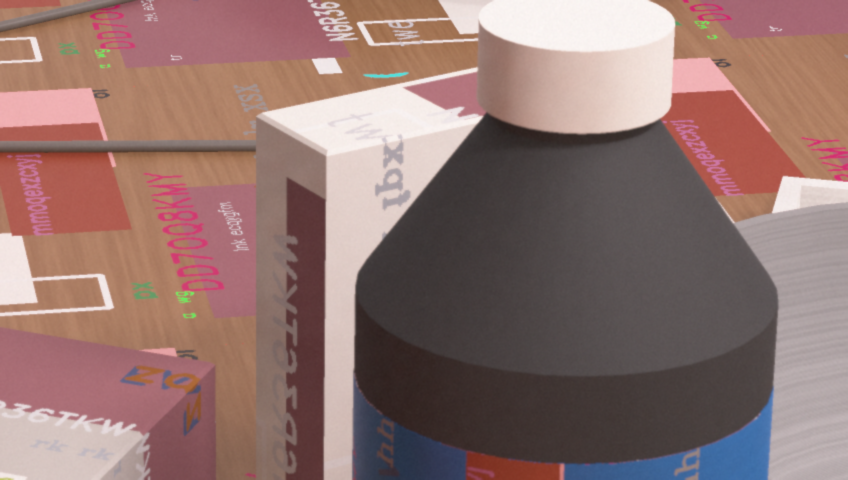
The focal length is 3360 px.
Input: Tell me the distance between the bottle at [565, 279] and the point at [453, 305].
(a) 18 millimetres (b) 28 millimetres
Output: (a) 18 millimetres
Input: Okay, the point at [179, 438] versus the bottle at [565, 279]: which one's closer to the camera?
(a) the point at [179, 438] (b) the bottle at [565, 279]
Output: (b) the bottle at [565, 279]
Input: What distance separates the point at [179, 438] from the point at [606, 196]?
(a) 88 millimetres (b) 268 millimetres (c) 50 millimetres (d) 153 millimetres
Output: (d) 153 millimetres
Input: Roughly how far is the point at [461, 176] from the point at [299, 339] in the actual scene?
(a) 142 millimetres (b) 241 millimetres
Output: (a) 142 millimetres
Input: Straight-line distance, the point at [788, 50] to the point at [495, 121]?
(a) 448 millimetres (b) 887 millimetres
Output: (a) 448 millimetres
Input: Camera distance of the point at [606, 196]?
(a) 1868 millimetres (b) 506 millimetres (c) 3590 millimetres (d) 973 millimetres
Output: (b) 506 millimetres
